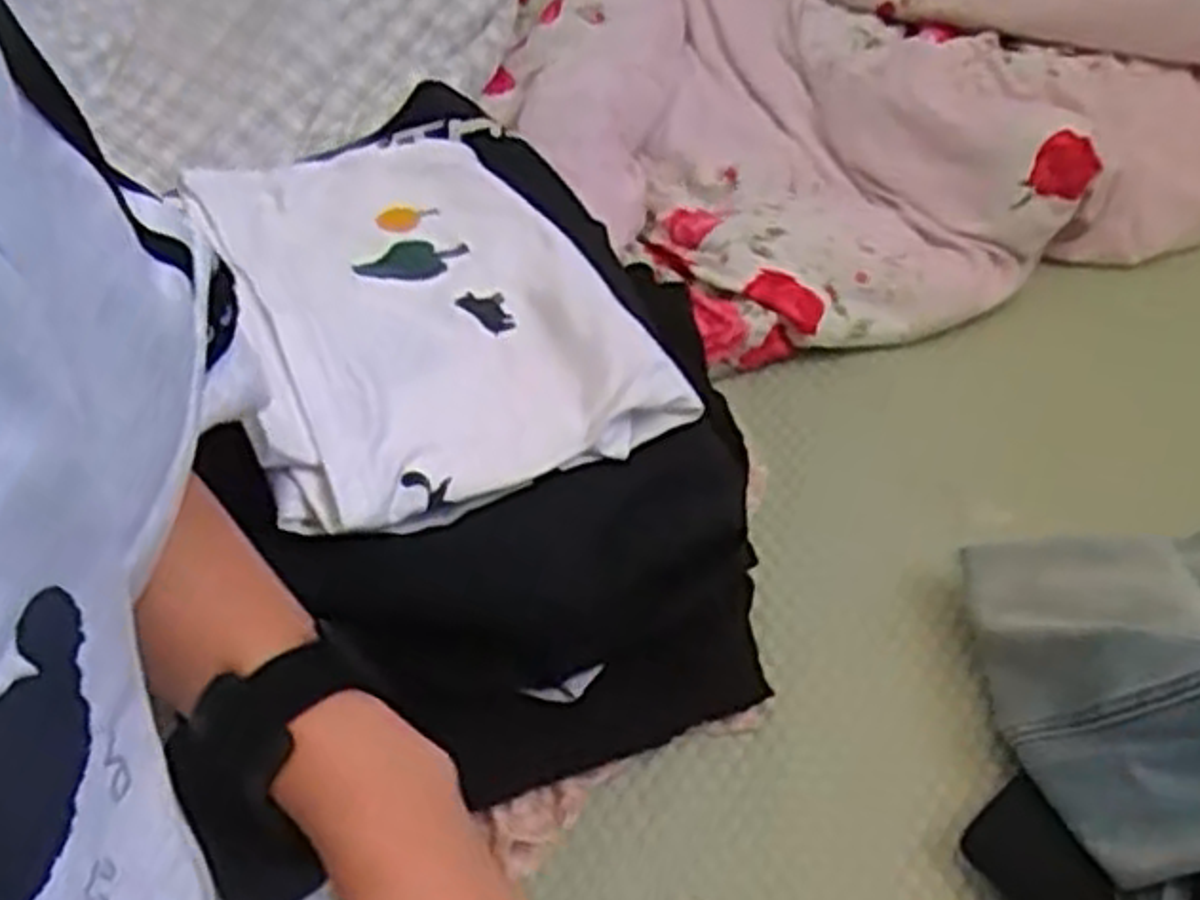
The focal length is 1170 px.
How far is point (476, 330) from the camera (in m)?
0.52
